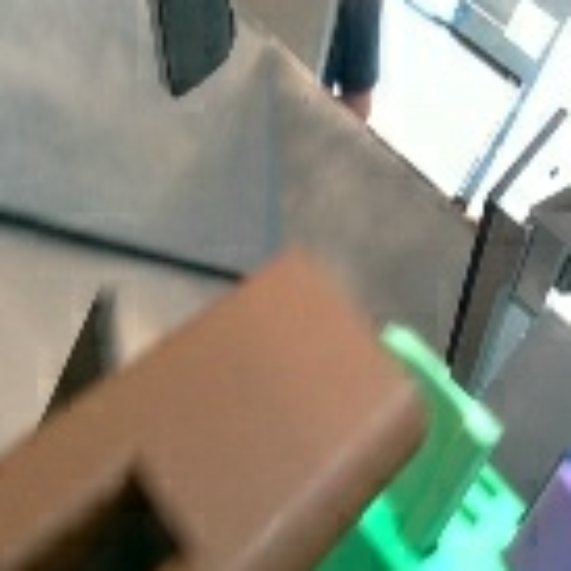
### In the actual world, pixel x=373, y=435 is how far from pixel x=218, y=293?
14.4 inches

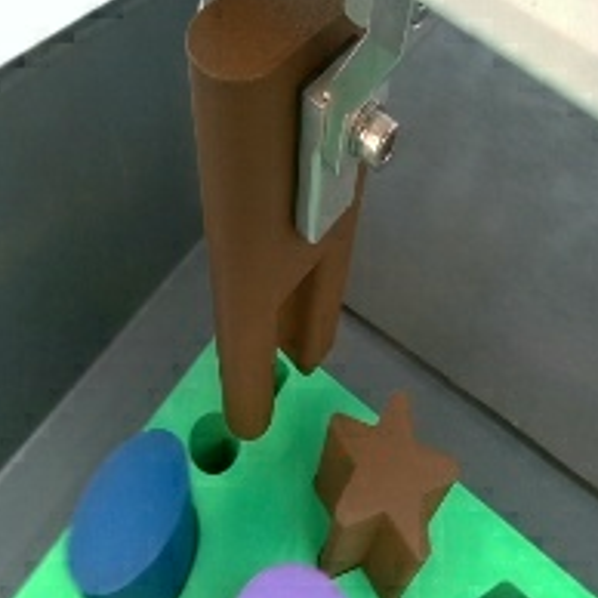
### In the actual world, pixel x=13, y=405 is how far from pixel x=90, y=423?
1.8 inches

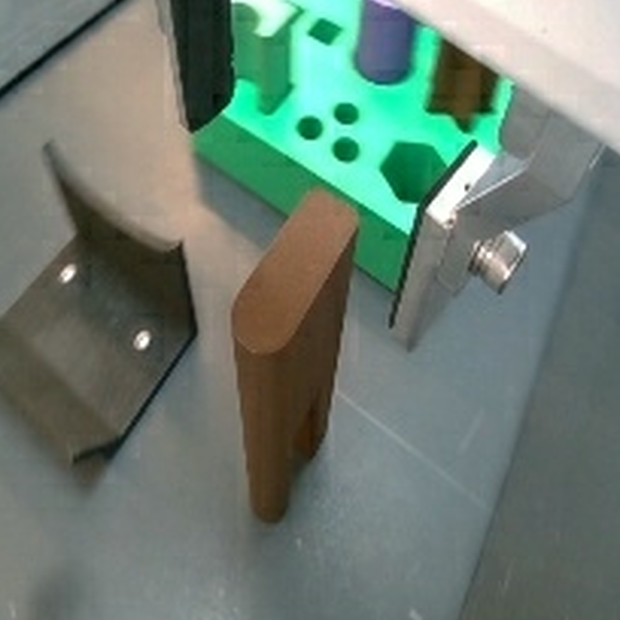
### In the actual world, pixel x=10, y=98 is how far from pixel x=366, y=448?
16.2 inches

